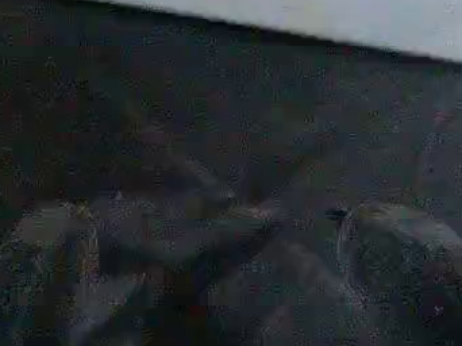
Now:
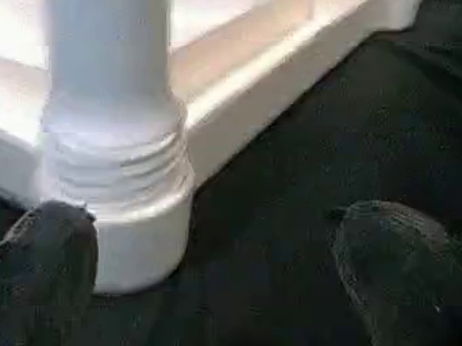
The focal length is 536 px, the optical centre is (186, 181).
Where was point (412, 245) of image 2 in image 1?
on the gripper
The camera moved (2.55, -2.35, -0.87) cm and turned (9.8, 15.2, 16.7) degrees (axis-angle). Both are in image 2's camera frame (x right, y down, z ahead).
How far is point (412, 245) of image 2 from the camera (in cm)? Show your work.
Same point in image 1: it moves with the camera, so can't triangulate
Depth ≈ 8.4 cm
